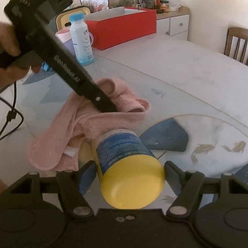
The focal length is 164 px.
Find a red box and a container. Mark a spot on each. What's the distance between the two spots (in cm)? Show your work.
Red box: pixel (123, 27), depth ≈ 50.2 cm
Container: pixel (127, 162), depth ≈ 11.7 cm
Gap across the image ≈ 37.9 cm
Depth gap = 50.2 − 11.7 = 38.5 cm
Total distance = √(gap across the image² + depth gap²) = √(37.9² + 38.5²) = 54.0 cm
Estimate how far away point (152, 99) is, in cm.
31.9
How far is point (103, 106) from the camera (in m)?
0.187
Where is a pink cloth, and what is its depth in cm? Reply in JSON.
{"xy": [81, 125], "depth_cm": 19.3}
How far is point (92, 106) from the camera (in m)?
0.191
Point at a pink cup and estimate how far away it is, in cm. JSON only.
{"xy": [64, 36], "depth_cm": 42.1}
